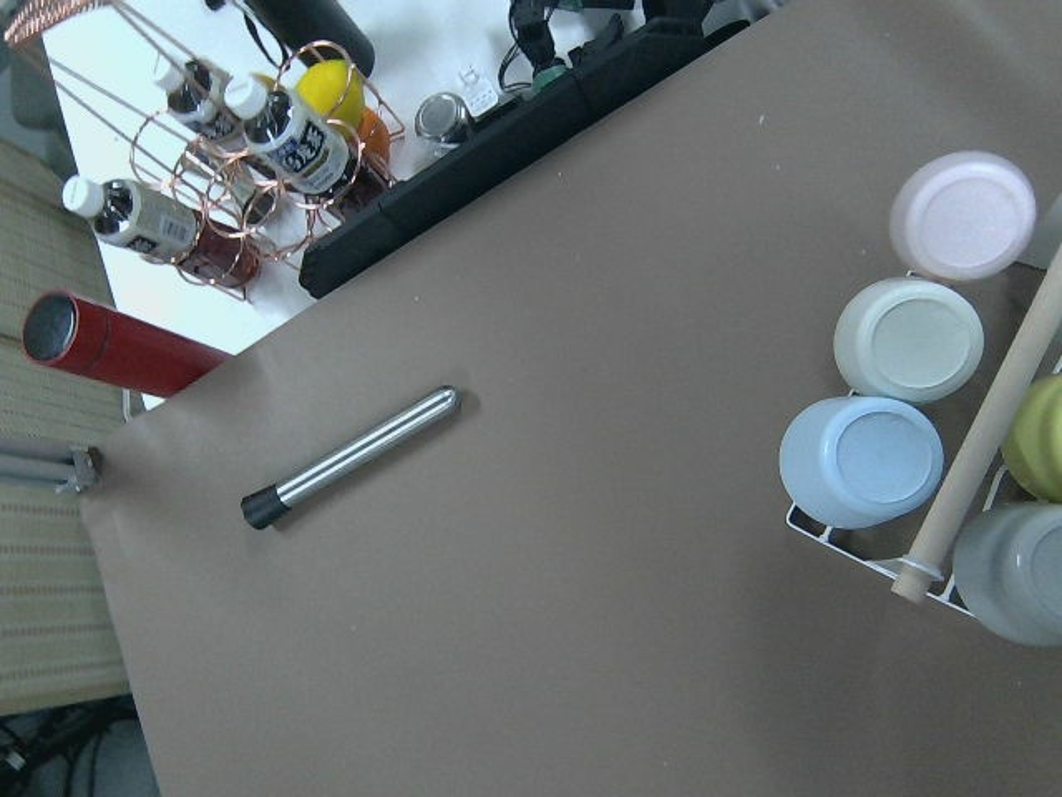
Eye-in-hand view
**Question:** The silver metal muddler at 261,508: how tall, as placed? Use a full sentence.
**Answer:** The silver metal muddler at 261,508 rises 2.5 centimetres from the table.

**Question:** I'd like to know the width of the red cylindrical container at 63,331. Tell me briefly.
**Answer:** The red cylindrical container at 63,331 is roughly 6.0 centimetres across.

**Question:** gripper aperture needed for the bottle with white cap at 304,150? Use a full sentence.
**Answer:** From the image, the width of the bottle with white cap at 304,150 is estimated at 5.8 centimetres.

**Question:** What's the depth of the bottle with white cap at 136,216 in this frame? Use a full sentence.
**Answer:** The camera is separated from the bottle with white cap at 136,216 by 68.0 centimetres.

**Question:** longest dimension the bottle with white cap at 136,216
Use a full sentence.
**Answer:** The physical length of the bottle with white cap at 136,216 comes to roughly 19.3 centimetres.

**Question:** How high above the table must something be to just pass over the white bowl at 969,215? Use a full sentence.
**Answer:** Measured up from the table, the highest point of the white bowl at 969,215 is at 16.7 centimetres.

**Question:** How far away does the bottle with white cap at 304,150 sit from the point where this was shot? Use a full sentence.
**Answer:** The camera is separated from the bottle with white cap at 304,150 by 65.6 centimetres.

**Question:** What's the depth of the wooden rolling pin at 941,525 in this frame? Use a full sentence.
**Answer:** Relative to the camera, the wooden rolling pin at 941,525 sits at a depth of 34.8 centimetres.

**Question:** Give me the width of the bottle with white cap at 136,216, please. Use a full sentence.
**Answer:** A gripper closing on the bottle with white cap at 136,216 needs an opening of about 6.0 centimetres.

